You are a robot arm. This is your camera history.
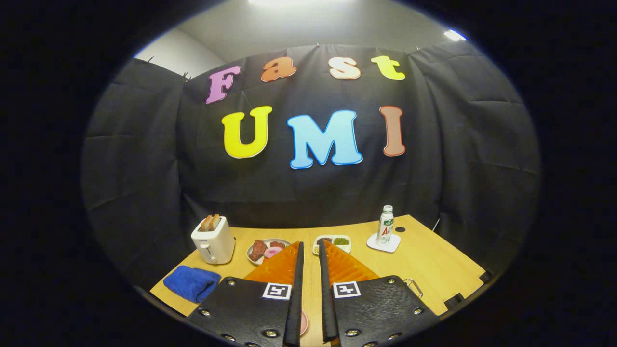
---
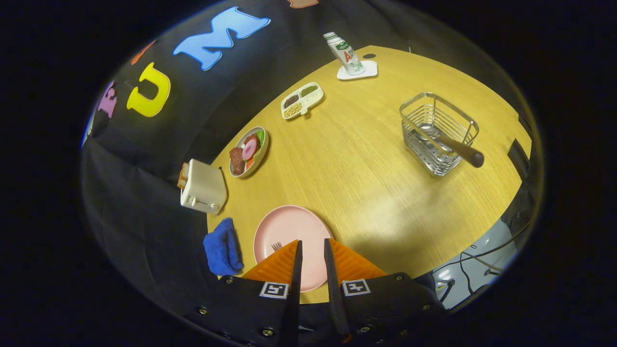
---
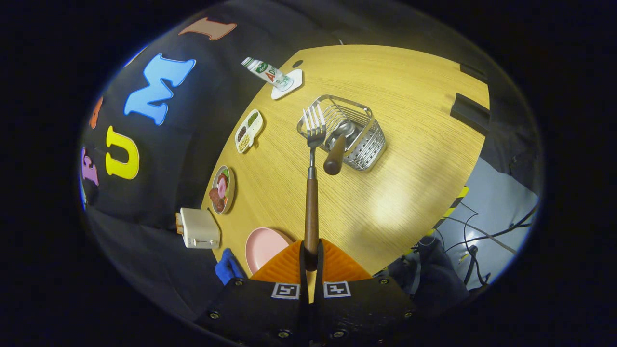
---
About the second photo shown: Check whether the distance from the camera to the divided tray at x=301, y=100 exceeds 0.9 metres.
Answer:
no
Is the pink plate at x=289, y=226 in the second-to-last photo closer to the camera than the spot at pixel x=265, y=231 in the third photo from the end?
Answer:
yes
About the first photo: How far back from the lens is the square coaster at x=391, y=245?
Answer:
approximately 0.564 metres
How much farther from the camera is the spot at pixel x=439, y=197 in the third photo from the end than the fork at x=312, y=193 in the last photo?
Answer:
0.670 metres
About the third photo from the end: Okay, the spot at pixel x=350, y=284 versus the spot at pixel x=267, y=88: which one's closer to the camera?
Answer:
the spot at pixel x=350, y=284
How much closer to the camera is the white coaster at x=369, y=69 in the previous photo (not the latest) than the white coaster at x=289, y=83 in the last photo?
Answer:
0.073 metres
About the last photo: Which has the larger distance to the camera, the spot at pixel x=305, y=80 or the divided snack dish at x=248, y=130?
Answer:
the divided snack dish at x=248, y=130
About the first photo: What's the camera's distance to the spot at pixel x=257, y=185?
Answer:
approximately 0.810 metres
